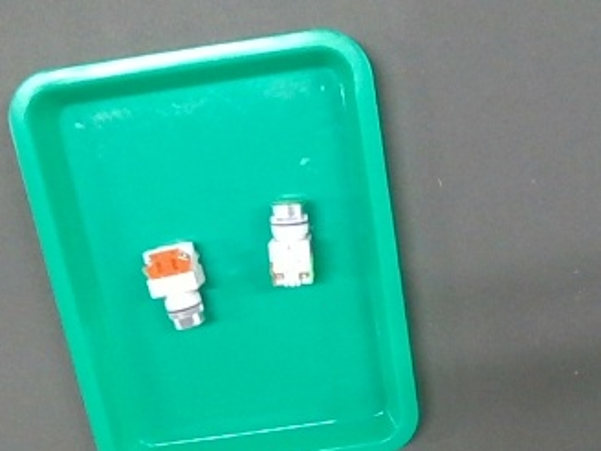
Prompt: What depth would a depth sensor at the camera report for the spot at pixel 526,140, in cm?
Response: Approximately 54.1 centimetres.

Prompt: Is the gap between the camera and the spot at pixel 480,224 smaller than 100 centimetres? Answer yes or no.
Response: Yes

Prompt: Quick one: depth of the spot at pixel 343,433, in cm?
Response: Approximately 57.4 centimetres.

